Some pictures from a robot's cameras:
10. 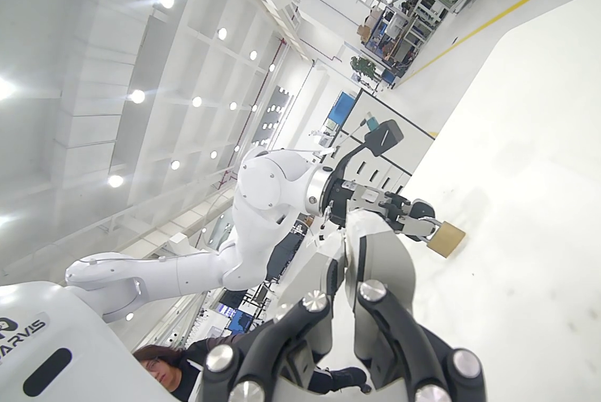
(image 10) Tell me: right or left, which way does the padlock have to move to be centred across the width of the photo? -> left
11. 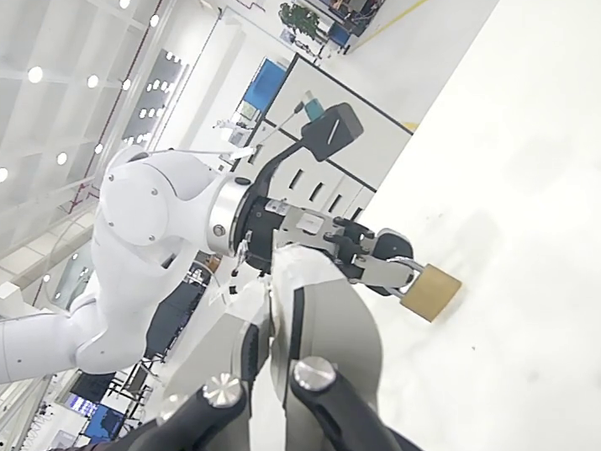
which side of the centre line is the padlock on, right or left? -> right
